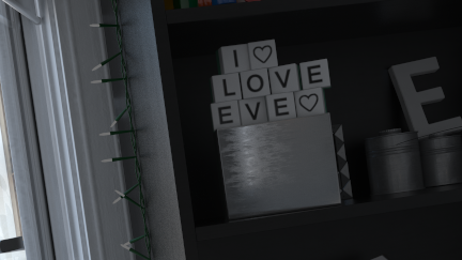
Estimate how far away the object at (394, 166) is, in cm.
167.0
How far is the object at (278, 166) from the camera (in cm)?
146.7
